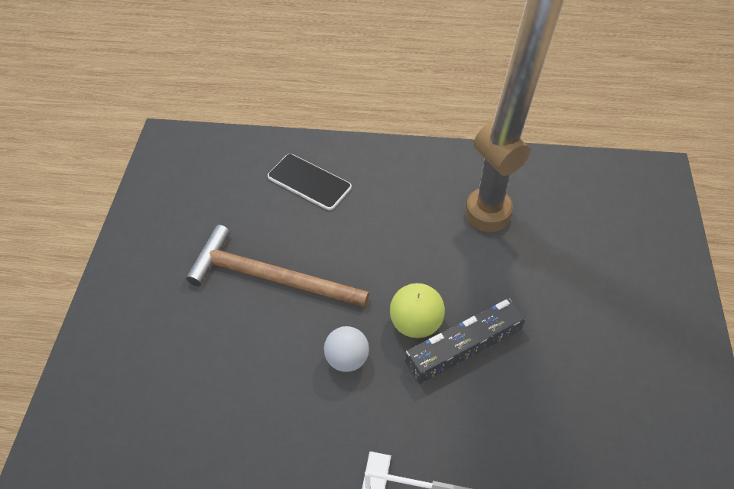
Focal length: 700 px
Operator: how far the phone seen at (310, 182) from the spot at pixel (431, 274)
In metres, please. Return JSON.
Robot: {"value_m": 0.287}
Operator: how far the box seen at (464, 340) from the spot at pixel (238, 263)
In metres, please. Return JSON.
Robot: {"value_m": 0.384}
Operator: how far the ball seen at (346, 348) from the hammer seen at (267, 271)
In metres, please. Return JSON.
Robot: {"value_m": 0.212}
Operator: how far the spot at pixel (712, 118) from the spot at pixel (485, 115)
In metres, please. Return JSON.
Robot: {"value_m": 0.766}
Operator: how far the spot at pixel (56, 295) from the spot at pixel (522, 442)
In metres, please. Return JSON.
Robot: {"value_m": 1.488}
Operator: How far is the phone seen at (310, 182) from me, looking through this camera? In metres, please. Return JSON.
Robot: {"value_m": 1.258}
Operator: What's the depth to the box seen at (464, 340)? In metres, please. Return JSON.
Robot: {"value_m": 1.032}
